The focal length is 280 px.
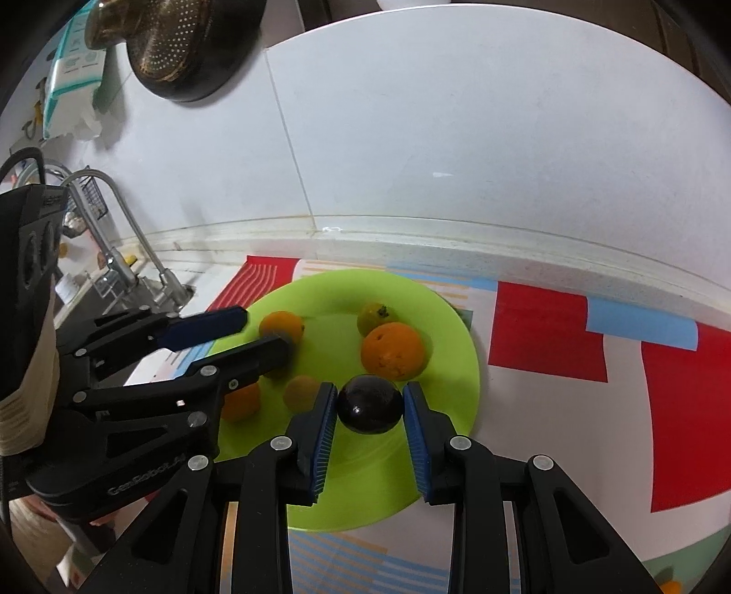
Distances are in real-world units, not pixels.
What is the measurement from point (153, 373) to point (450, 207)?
0.332 m

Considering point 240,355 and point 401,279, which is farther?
point 401,279

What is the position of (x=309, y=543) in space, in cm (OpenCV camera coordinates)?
(-3.6, 13.6, 12.3)

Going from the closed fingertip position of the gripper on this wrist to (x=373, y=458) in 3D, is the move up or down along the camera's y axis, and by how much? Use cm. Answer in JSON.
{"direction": "down", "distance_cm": 4.9}

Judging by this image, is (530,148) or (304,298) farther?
(304,298)

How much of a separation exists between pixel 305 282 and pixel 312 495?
21.8 cm

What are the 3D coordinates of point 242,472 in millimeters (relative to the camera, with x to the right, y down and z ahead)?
(-36, 45, 65)

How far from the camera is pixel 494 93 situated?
13.2cm

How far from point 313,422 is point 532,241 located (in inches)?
8.40

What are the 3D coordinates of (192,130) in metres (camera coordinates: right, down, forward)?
(-0.210, -0.217, 0.229)

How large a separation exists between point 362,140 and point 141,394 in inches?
8.78

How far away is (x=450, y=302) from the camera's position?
8.86 inches

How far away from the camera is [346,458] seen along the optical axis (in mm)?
156

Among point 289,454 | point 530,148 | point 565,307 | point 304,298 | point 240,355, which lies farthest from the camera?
point 304,298

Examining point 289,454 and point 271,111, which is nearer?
point 289,454

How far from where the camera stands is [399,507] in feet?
0.392

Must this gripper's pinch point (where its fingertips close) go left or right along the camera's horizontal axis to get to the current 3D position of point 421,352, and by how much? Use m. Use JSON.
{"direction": "right", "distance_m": 0.032}

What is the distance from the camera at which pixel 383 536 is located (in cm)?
12.3

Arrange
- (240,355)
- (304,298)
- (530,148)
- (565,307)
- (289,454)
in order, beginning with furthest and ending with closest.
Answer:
(304,298) > (565,307) > (530,148) > (240,355) > (289,454)

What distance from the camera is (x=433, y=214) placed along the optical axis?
0.225 metres

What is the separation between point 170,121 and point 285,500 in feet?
1.332

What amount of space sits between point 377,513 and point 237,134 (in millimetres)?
337

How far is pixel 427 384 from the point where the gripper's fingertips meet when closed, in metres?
0.061

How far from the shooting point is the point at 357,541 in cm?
12.2

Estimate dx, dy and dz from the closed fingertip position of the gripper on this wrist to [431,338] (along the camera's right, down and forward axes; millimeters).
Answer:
(43, -19, 68)

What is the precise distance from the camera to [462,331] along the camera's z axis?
19.0 centimetres

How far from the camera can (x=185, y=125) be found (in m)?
0.226
